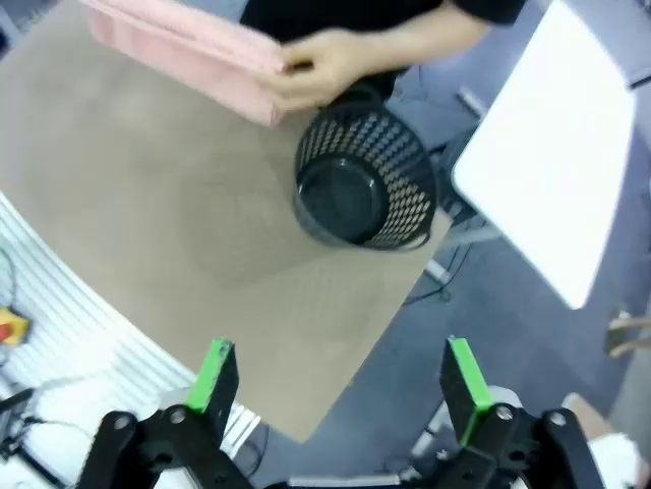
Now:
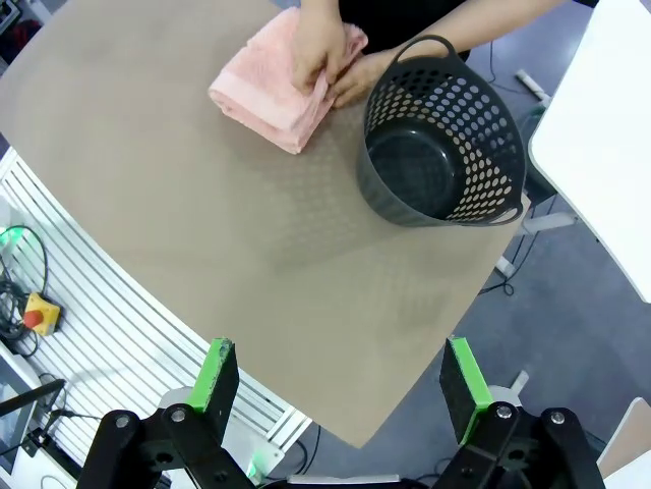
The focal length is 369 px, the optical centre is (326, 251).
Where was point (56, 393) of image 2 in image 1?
[26, 402]
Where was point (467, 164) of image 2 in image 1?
[390, 192]
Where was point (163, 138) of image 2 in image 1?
[122, 167]
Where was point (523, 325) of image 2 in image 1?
[460, 329]
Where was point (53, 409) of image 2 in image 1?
[23, 417]
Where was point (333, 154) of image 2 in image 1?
[272, 183]
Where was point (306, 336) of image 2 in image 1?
[250, 344]
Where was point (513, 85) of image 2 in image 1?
[452, 103]
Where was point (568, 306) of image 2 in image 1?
[504, 310]
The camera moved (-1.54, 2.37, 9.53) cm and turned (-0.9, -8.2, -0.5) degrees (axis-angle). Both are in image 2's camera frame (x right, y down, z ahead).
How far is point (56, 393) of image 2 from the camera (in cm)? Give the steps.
Match in image 1: (26, 402)
Lens distortion: too large to triangulate
Depth by eye ≈ 68.2 cm
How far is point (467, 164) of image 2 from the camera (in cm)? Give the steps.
Match in image 1: (390, 192)
Lens distortion: too large to triangulate
Depth by eye ≈ 62.7 cm
